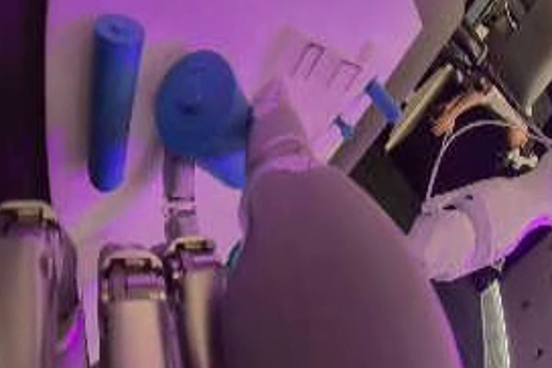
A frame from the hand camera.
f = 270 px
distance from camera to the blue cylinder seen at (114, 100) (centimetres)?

7.2 centimetres

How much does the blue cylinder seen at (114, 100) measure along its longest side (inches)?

1.9 inches

